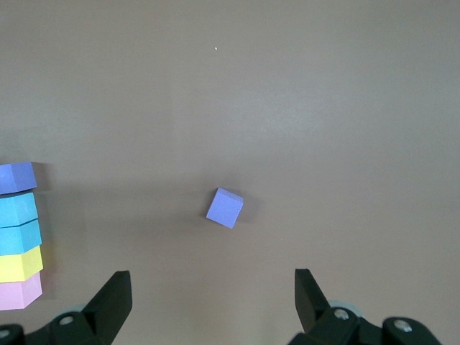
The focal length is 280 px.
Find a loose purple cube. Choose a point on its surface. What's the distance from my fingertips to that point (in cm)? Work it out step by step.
Where the fingertips would meet: at (213, 274), depth ≈ 16.4 cm
Loose purple cube: at (225, 208), depth ≈ 58.1 cm
Ahead = object depth − fingertip depth = 58.1 − 16.4 = 41.7 cm
Right of the fingertips ≈ -0.3 cm
Down from the fingertips ≈ 1.2 cm
Straight-line distance = √(ahead² + right² + down²) = √(41.7² + (-0.3)² + 1.2²) = 41.7 cm
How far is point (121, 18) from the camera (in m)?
0.591
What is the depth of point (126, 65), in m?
0.602
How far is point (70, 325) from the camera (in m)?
0.099
